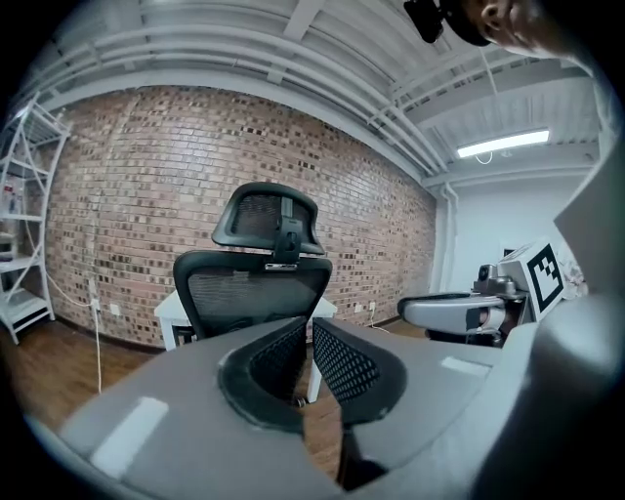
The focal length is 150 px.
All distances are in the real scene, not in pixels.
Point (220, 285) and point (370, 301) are 1.73 metres apart.
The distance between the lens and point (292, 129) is 1.12 metres.
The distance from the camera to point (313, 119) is 1.20 metres.
